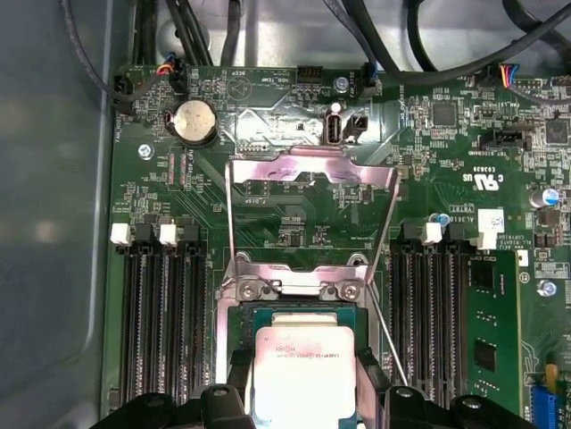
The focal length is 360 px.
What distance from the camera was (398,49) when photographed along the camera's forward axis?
192 millimetres

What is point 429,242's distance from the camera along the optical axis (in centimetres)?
15.6

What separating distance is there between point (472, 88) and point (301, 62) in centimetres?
8.9

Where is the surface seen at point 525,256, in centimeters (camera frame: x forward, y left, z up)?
(17.2, -11.8, -1.9)

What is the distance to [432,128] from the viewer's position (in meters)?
0.176

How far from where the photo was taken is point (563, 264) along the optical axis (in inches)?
6.77

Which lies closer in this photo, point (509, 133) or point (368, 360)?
point (368, 360)

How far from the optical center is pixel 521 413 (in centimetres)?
13.4

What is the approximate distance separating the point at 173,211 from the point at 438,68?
15.9cm

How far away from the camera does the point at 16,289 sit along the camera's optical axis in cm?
11.1

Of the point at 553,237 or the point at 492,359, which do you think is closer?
the point at 492,359

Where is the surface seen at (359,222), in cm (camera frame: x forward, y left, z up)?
(17.1, -3.7, -0.2)

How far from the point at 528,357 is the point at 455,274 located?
0.055 metres

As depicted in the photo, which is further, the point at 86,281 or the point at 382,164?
the point at 382,164

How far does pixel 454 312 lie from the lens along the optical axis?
16.3 cm

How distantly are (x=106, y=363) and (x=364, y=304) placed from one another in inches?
4.78

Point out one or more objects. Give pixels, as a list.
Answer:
- cpu cover (312,166)
- thin wire locking lever (393,350)

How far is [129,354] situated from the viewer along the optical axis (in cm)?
16.0
